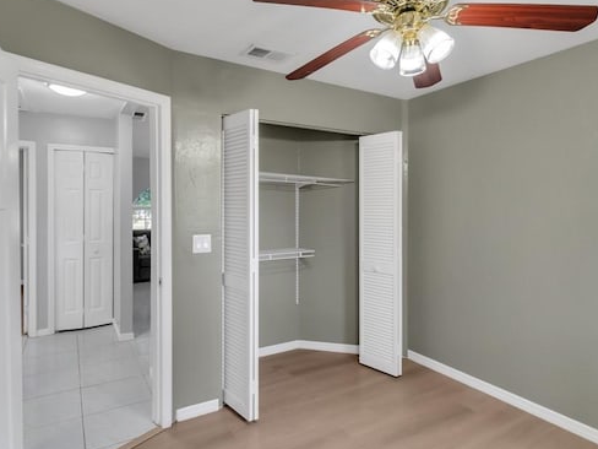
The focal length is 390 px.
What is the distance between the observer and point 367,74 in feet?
10.0

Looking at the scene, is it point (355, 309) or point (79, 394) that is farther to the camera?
point (355, 309)

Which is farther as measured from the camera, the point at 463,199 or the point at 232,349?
the point at 463,199

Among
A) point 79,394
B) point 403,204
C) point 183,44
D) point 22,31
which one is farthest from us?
point 403,204

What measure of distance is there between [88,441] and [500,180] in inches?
133

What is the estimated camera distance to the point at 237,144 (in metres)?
2.69

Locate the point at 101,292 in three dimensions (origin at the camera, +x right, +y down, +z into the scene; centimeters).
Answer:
(-242, 83, 469)

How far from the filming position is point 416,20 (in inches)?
58.7

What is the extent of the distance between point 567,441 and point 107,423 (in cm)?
299

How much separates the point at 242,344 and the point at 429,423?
1.38 metres

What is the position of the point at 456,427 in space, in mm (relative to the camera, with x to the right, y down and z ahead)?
(1048, 1351, 2585)

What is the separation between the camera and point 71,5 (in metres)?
1.99

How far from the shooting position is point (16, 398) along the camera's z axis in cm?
167

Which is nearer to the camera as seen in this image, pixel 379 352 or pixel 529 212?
pixel 529 212

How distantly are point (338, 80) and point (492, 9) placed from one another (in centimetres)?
195

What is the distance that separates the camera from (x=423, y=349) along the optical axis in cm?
363

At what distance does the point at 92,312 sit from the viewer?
15.2 ft

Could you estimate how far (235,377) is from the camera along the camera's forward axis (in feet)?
8.97

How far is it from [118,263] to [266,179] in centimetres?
220

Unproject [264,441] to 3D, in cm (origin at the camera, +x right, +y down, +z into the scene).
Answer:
(-22, 135, 241)

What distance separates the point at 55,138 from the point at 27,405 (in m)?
2.92

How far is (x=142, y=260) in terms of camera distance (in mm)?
7901

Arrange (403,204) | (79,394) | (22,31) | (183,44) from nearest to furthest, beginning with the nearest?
(22,31)
(183,44)
(79,394)
(403,204)
